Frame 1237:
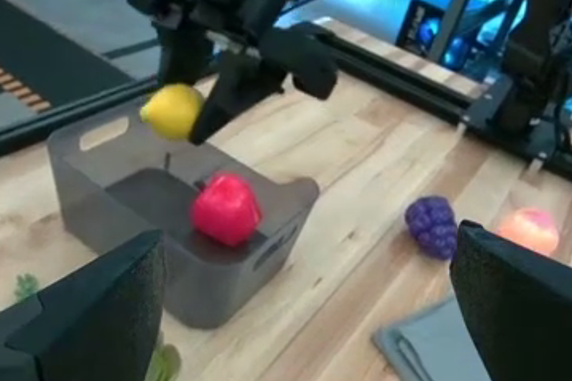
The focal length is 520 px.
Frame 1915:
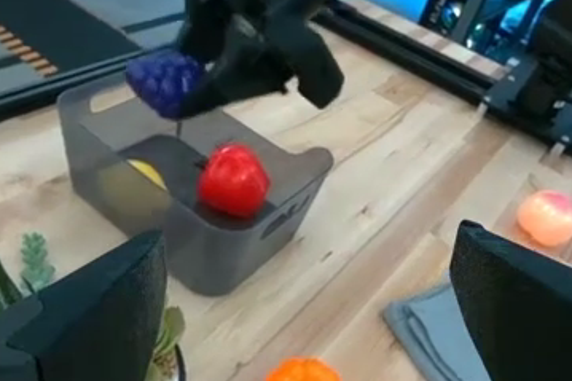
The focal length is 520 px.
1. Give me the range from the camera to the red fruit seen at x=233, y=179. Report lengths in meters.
0.421 metres
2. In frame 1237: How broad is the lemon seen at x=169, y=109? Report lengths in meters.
0.038 metres
